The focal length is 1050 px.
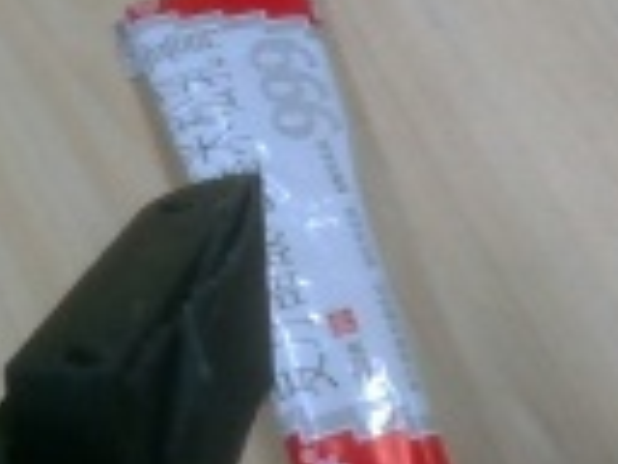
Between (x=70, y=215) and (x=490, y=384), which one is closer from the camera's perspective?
(x=490, y=384)

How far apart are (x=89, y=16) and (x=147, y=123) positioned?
24 millimetres

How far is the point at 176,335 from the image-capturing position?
7.9cm

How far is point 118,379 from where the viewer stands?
71 millimetres

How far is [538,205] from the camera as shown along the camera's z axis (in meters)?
0.166

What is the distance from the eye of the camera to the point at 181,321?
8.0 cm

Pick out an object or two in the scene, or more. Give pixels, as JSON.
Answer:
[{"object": "tube", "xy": [287, 321]}]

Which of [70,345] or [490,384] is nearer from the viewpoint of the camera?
[70,345]

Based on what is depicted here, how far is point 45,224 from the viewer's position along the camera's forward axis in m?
0.178

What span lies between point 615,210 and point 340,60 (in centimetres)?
5.3

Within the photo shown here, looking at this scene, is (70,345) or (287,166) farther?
(287,166)

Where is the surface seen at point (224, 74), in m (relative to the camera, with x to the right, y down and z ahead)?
(-0.013, -0.025, 0.167)

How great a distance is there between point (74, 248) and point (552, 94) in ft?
0.268

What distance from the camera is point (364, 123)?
17.6 centimetres

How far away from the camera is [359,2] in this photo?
18.3 centimetres

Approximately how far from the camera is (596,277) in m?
0.161

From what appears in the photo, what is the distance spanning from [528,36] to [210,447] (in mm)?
113

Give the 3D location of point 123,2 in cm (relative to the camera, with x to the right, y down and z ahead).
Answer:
(-3.2, -4.1, 19.0)
